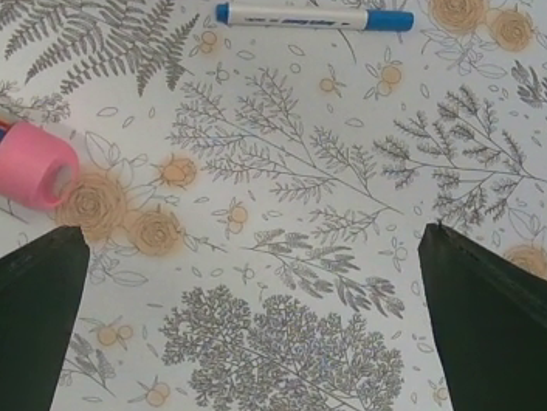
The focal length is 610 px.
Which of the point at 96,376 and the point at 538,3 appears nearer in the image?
the point at 96,376

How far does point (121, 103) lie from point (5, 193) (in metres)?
0.09

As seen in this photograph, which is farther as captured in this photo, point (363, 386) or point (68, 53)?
point (363, 386)

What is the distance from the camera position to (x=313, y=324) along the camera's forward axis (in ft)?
1.27

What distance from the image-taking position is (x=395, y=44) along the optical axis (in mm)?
384

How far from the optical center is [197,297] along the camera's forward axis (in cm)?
37.5

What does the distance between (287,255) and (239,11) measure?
0.15 meters

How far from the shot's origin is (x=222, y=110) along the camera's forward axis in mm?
371

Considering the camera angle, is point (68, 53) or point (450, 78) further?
point (450, 78)

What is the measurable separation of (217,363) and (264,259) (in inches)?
2.73

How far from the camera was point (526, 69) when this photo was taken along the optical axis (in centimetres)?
39.8

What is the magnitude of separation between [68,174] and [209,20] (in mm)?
125

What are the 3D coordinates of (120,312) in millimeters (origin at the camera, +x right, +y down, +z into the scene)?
(-92, 64, 369)

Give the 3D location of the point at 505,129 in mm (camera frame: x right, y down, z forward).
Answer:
(152, -50, 399)

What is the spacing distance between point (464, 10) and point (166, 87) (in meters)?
0.20

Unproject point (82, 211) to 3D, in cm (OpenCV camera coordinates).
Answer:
(-11.4, 0.3, 36.2)

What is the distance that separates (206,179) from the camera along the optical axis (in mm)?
372

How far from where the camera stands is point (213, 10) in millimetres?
366

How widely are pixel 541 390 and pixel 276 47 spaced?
1.023 feet

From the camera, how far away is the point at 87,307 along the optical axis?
36.6 cm

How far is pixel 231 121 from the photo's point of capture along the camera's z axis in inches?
14.64
